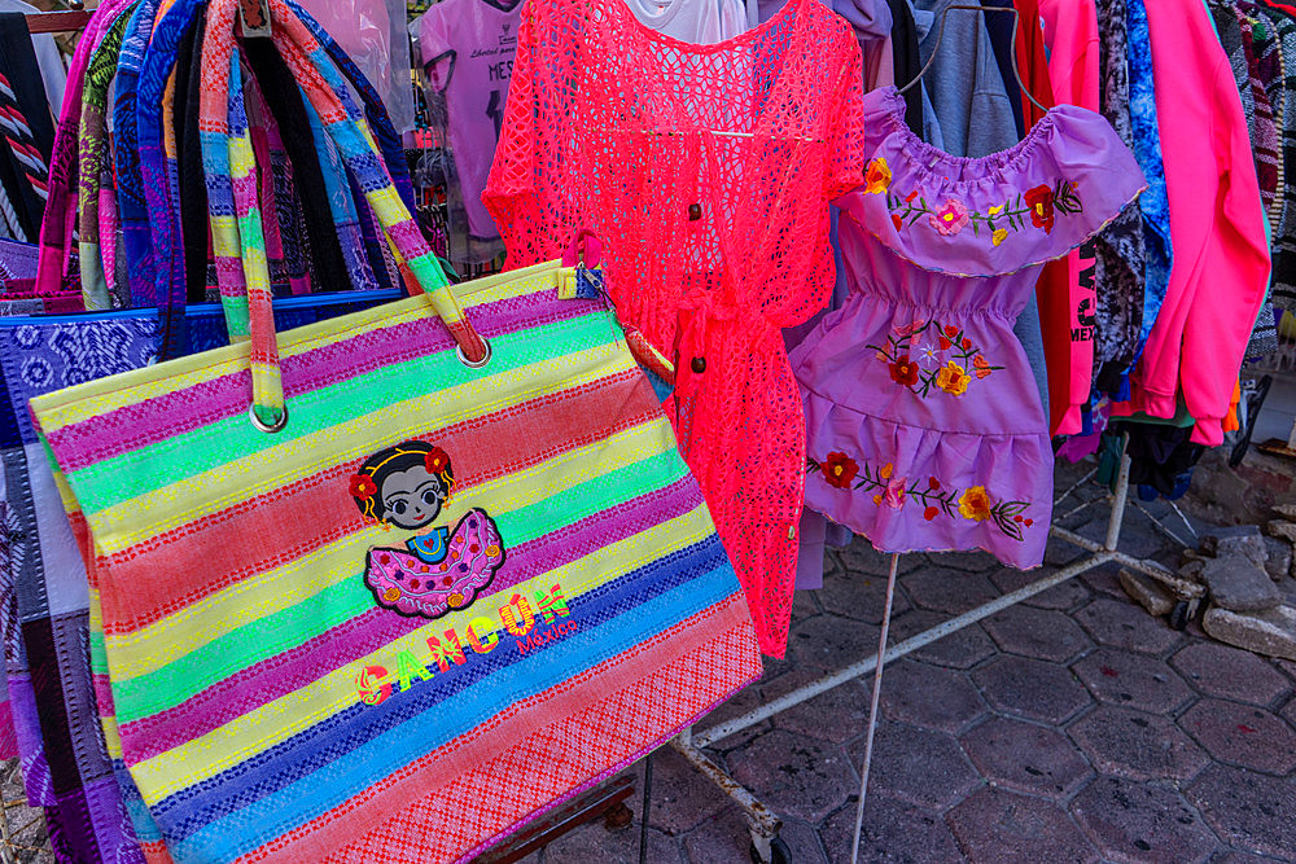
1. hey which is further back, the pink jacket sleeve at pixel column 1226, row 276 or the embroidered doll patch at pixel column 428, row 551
The pink jacket sleeve.
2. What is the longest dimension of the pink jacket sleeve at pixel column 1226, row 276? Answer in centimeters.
Approx. 54.6 cm.
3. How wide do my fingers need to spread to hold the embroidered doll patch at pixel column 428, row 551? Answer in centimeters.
Approx. 10.0 cm.
